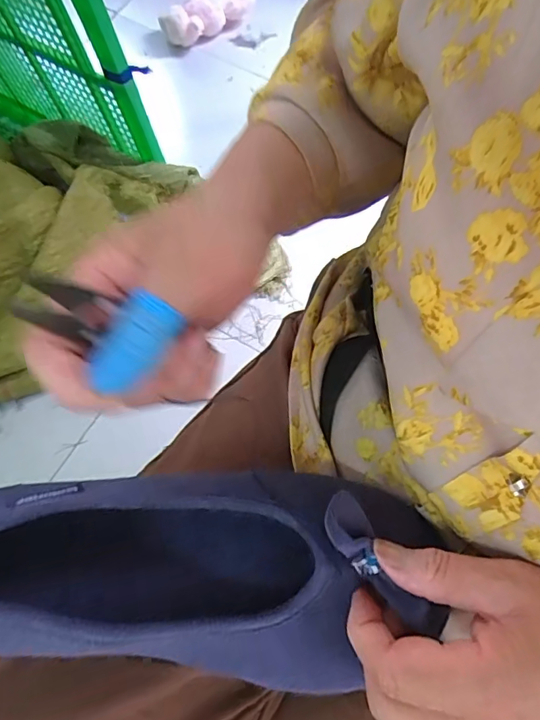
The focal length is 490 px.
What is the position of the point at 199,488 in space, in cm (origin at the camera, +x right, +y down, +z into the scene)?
(-3.3, 6.4, 25.1)

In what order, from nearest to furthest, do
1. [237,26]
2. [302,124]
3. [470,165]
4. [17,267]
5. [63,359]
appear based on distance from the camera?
[470,165] → [63,359] → [302,124] → [17,267] → [237,26]

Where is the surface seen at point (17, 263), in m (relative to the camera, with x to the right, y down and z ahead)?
(-0.421, -0.167, 0.878)

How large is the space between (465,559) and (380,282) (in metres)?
0.150

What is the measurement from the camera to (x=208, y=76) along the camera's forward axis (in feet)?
3.977

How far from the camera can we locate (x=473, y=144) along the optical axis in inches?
6.83

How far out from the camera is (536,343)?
169mm

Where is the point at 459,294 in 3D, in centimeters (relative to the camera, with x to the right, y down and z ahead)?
(7.9, -2.7, 19.2)

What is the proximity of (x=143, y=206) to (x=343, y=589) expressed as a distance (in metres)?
0.852

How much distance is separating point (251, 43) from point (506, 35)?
1280 millimetres

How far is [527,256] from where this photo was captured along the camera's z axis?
0.171 meters

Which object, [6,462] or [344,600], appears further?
[6,462]

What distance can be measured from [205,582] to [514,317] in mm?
194

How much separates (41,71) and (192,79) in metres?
0.388

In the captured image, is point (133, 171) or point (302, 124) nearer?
point (302, 124)

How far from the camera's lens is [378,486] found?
29.0 cm

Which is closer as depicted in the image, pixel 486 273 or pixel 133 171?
pixel 486 273

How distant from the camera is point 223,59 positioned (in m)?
1.217

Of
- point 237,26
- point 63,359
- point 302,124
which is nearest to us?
point 63,359

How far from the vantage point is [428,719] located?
0.634 feet

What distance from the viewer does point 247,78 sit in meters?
1.210

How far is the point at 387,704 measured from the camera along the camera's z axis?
204 millimetres

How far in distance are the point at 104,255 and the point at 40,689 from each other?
0.650 ft
